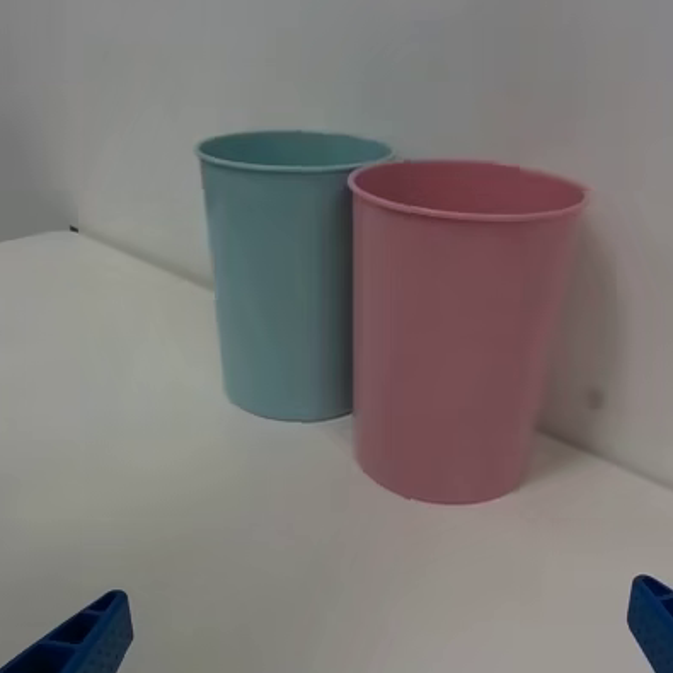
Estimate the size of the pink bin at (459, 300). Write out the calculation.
Physical size ≈ 26.1 cm
Opposite edges: (467, 162), (467, 501)
Size in pixels = 501 − 162 = 339 px
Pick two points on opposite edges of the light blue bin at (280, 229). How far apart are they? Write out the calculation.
Physical size ≈ 26.0 cm
Opposite edges: (294, 132), (294, 419)
Size in pixels = 419 − 132 = 287 px
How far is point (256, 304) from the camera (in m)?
0.55
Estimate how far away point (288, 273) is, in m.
0.53
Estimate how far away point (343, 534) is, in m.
0.48
